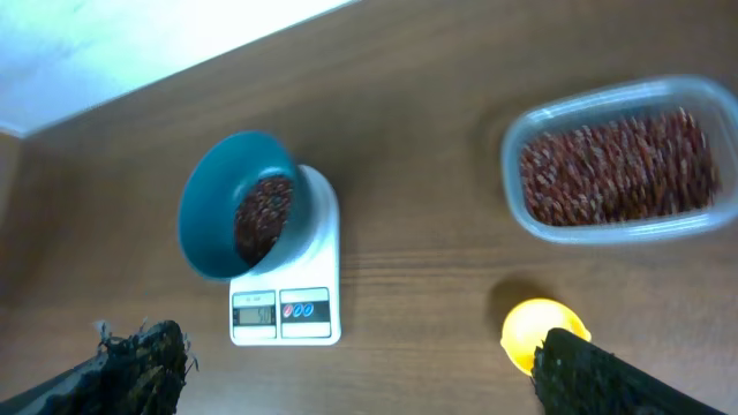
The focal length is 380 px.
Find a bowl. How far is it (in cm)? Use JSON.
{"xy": [652, 96], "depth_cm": 29.4}
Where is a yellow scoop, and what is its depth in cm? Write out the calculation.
Pixel: (539, 315)
Opposite edges: (505, 351), (572, 311)
Size in pixels = √((572 − 505)² + (351 − 311)²) = 78 px
Physical size ≈ 6.5 cm
Depth = focal length × physical size / size in pixels = 380 × 6.5 / 78 = 31.7 cm
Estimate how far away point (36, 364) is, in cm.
64.9
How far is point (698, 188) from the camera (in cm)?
28.7
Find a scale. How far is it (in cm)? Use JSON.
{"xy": [283, 299], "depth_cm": 44.4}
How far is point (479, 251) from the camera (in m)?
0.384
